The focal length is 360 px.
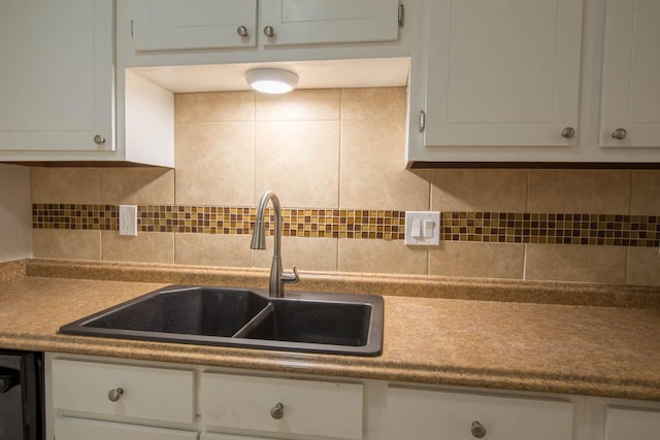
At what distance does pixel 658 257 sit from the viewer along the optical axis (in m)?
1.18

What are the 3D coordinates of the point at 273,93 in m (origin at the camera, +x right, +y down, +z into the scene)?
(-0.19, -0.44, 1.25)

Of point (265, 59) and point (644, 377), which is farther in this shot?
point (265, 59)

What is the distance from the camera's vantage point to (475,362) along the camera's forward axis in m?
0.75

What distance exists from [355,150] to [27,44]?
1075mm

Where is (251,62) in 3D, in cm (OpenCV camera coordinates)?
(-22, -45, 103)

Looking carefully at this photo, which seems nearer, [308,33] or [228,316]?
[308,33]

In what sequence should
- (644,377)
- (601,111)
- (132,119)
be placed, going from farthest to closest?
(132,119)
(601,111)
(644,377)

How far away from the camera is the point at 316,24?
0.99 m

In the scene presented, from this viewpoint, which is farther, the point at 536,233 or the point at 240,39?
the point at 536,233

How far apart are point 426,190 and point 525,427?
751 millimetres

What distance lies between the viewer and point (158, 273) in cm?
139

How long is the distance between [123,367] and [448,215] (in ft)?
3.44

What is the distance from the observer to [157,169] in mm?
1406

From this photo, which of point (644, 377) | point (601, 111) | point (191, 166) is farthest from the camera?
point (191, 166)

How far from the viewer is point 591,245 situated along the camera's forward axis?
1.20m

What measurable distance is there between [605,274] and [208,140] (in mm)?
1460

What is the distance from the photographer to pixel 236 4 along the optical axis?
3.31 ft

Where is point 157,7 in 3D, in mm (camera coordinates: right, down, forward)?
(-497, -612, 1046)

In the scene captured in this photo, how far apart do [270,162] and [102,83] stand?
0.56 meters

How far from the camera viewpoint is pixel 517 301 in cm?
121

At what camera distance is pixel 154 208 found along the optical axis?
1.42 meters

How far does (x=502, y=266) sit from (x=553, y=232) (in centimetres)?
20
